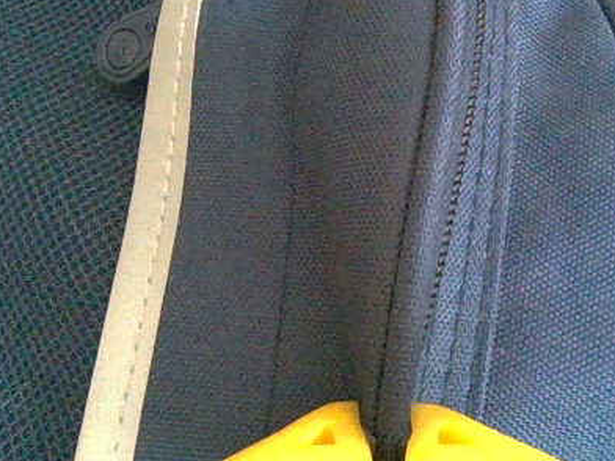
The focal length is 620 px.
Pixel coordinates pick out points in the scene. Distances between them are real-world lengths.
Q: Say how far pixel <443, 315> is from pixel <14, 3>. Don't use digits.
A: One hundred twelve millimetres.
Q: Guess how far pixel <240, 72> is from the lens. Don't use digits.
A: One hundred twenty-one millimetres.
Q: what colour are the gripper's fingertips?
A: the gripper's fingertips are yellow.
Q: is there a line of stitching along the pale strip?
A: yes, there is.
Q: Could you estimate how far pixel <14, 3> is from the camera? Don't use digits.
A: One hundred thirty-seven millimetres.
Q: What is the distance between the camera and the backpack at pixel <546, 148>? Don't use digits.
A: One hundred seventeen millimetres.
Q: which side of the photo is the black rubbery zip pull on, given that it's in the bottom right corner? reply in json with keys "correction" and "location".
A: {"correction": "the zip pull isn't in the bottom right corner", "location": "top left"}
